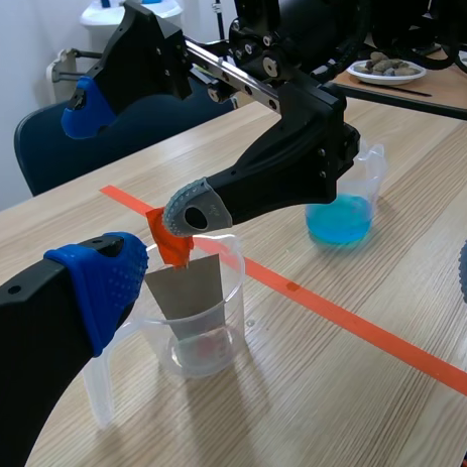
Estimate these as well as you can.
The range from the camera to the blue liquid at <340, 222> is 43 cm.
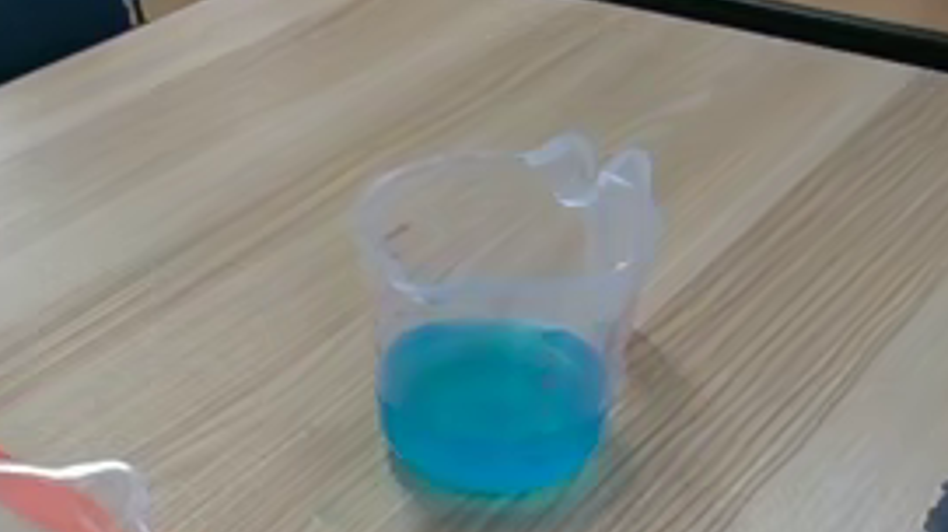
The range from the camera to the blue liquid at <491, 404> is 43 cm.
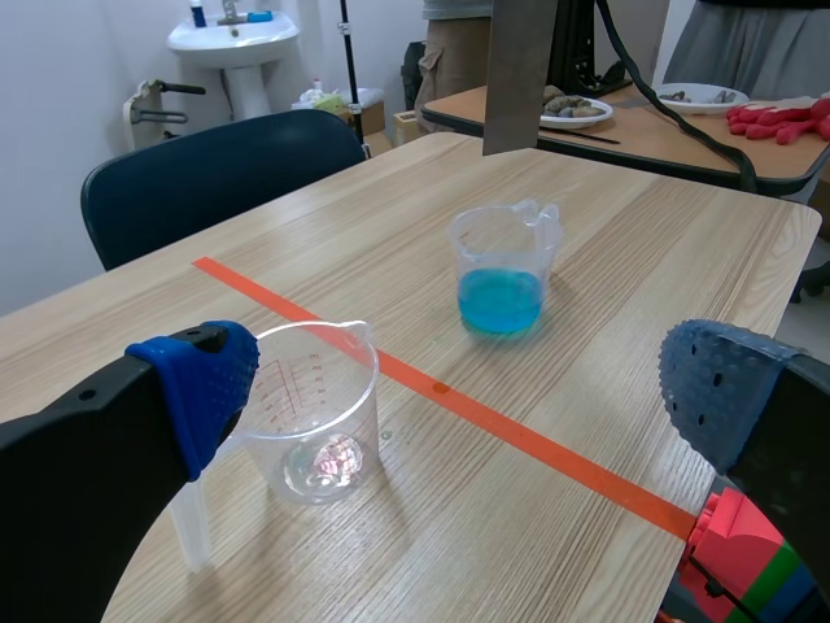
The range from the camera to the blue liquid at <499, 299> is 42 cm.
